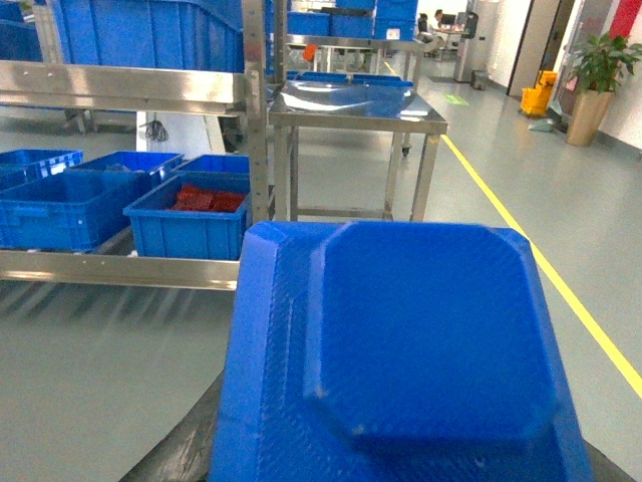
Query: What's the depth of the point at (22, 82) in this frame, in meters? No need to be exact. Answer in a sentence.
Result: I'd say 1.0 m.
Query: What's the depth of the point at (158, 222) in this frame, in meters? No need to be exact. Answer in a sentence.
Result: I'd say 1.3 m.
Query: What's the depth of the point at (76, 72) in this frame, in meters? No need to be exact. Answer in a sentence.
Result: I'd say 1.0 m.
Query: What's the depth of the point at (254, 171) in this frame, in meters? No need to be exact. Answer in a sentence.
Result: I'd say 1.3 m.
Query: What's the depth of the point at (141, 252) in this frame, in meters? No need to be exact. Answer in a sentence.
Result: I'd say 1.3 m.
